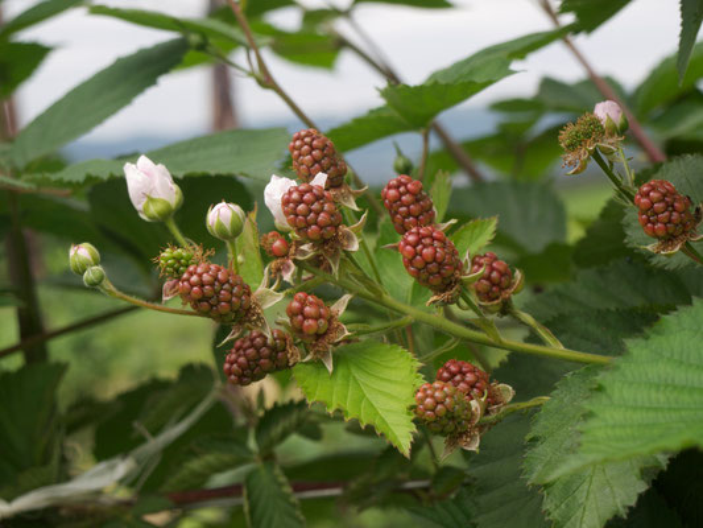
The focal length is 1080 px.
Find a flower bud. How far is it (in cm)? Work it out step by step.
Location: (152, 190)
Edges: (133, 164), (170, 217)
Span in pixels = √((170 - 133)² + (217 - 164)²) = 65 px
Actual span ≈ 1.8 cm
Distance from the camera = focal length · actual span / span in pixels = 1080 · 1.8 / 65 = 29.9 cm
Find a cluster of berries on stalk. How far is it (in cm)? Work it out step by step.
Location: (459, 403)
Edges: (420, 421), (508, 386)
Span in pixels = √((508 - 420)² + (421 - 386)²) = 95 px
Actual span ≈ 2.4 cm
Distance from the camera = focal length · actual span / span in pixels = 1080 · 2.4 / 95 = 27.3 cm
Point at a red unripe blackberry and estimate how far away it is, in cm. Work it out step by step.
Location: (215, 292)
Edges: (181, 277), (249, 306)
Span in pixels = √((249 - 181)² + (306 - 277)²) = 74 px
Actual span ≈ 1.8 cm
Distance from the camera = focal length · actual span / span in pixels = 1080 · 1.8 / 74 = 26.3 cm
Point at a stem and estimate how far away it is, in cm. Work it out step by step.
Location: (459, 329)
Edges: (301, 265), (607, 363)
Span in pixels = √((607 - 301)² + (363 - 265)²) = 321 px
Actual span ≈ 8.2 cm
Distance from the camera = focal length · actual span / span in pixels = 1080 · 8.2 / 321 = 27.6 cm
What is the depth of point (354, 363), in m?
0.284
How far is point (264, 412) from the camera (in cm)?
39.8
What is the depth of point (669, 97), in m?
0.573
